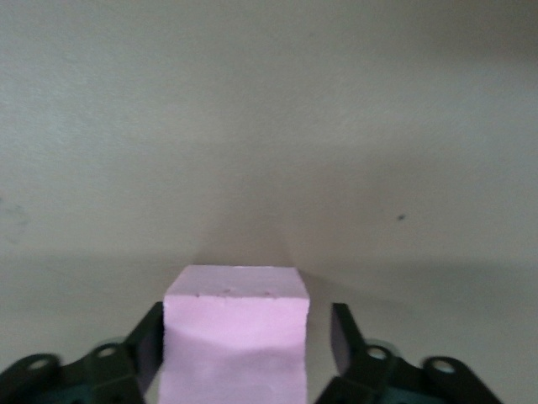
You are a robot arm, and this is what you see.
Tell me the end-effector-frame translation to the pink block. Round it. 0 centimetres to the left, 2 centimetres up and 3 centimetres back
